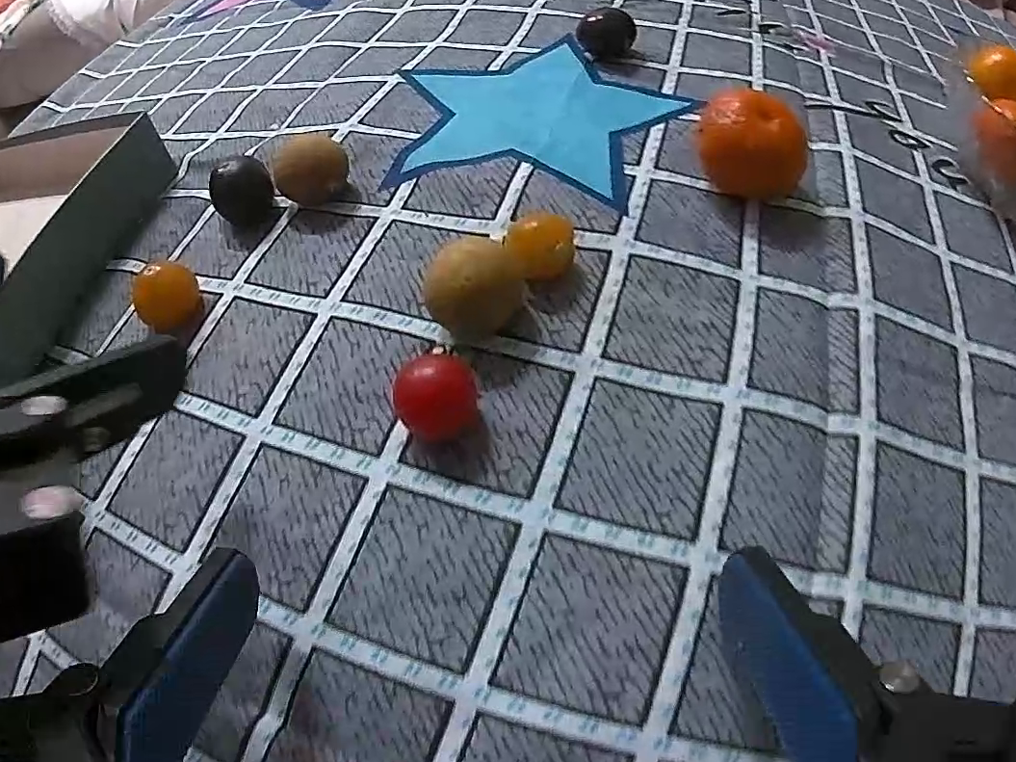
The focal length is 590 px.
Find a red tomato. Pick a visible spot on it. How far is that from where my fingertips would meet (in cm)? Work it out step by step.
Where the fingertips would meet: pixel (491, 555), depth ≈ 12.9 cm
Red tomato: pixel (435, 397), depth ≈ 13.4 cm
Ahead = object depth − fingertip depth = 13.4 − 12.9 = 0.5 cm
Right of the fingertips ≈ -1.3 cm
Down from the fingertips ≈ -3.5 cm
Distance = √(ahead² + right² + down²) = √(0.5² + (-1.3)² + (-3.5)²) = 3.8 cm
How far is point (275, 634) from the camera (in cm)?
12.3
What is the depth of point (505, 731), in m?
0.108
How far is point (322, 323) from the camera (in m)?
0.169
